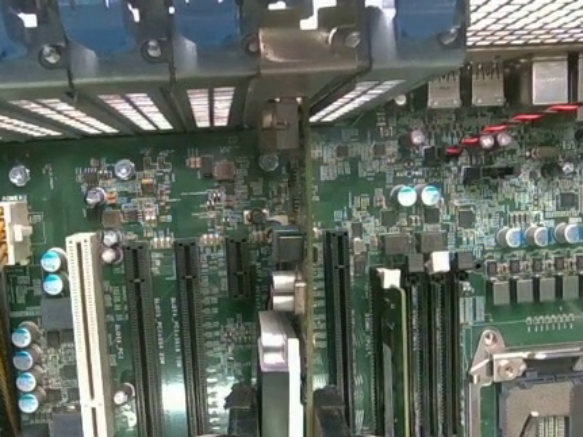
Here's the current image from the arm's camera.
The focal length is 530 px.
I'm wondering how far the processor socket at column 552, row 410 is from the green motherboard at column 188, row 180.

The green motherboard at column 188, row 180 and the processor socket at column 552, row 410 are 19.2 cm apart.

What's the z-distance of the processor socket at column 552, row 410 from the camera?

The distance between the camera and the processor socket at column 552, row 410 comes out to 24.5 cm.

For this image, determine the depth of the green motherboard at column 188, row 180.

The camera sees the green motherboard at column 188, row 180 at a depth of 21.8 cm.

Report the depth value at the spot at column 432, row 188.

Seen from the camera, the spot at column 432, row 188 lies at a depth of 22.9 cm.

